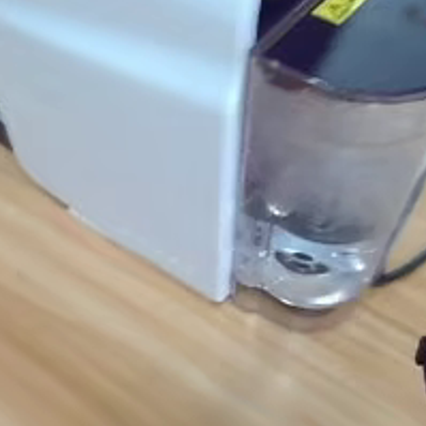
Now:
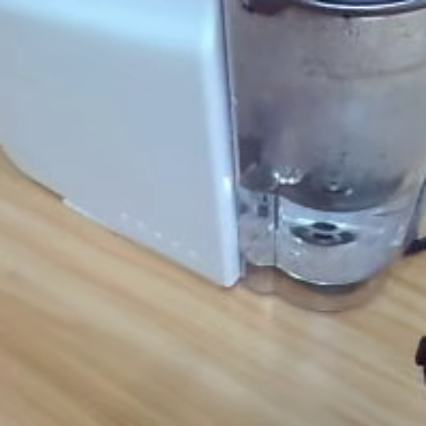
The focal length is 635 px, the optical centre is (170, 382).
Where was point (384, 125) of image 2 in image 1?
[370, 183]
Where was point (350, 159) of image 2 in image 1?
[337, 207]
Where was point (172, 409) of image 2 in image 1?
[163, 408]
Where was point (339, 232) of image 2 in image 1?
[315, 263]
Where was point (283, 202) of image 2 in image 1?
[275, 232]
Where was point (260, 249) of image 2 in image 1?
[249, 272]
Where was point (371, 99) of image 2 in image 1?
[362, 163]
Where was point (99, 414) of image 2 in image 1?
[97, 408]
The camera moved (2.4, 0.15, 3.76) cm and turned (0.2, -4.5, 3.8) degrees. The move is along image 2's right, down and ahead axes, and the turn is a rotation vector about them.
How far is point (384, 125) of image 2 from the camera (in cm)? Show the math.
Match in image 1: (370, 183)
Lens distortion: small
Without the rotation = (370, 183) rotated by (-0.2, 4.5, -3.8) degrees = (412, 165)
Shift in y = 165 - 125 = 40 px
Pixels from centre = 165 - 382 = -217 px
Depth = (focal length * move down - pixels from centre * move ahead) / shift = (635 * 0.15 - (-217) * 3.76) / 40 = (95.25 - (-815.92)) / 40 = 911.17 / 40 = 22.8 cm
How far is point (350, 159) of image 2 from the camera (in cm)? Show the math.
Match in image 1: (337, 207)
Lens distortion: small
Without the rotation = (337, 207) rotated by (-0.2, 4.5, -3.8) degrees = (379, 193)
Shift in y = 193 - 159 = 34 px
Pixels from centre = 193 - 382 = -189 px
Depth = (focal length * move down - pixels from centre * move ahead) / shift = (635 * 0.15 - (-189) * 3.76) / 34 = (95.25 - (-710.64)) / 34 = 805.89 / 34 = 23.7 cm
